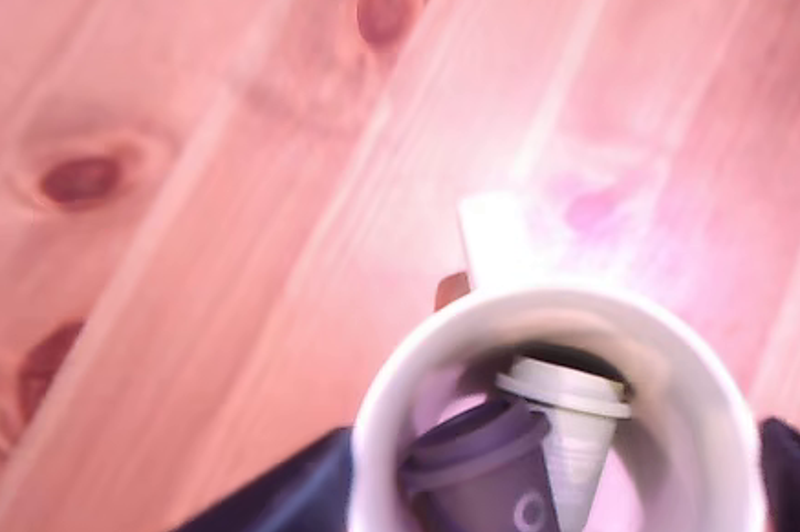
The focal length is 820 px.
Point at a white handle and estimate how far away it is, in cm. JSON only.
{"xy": [491, 222], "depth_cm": 18.6}
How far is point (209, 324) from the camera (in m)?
0.242
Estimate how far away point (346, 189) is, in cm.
25.3
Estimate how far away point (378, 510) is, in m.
0.165
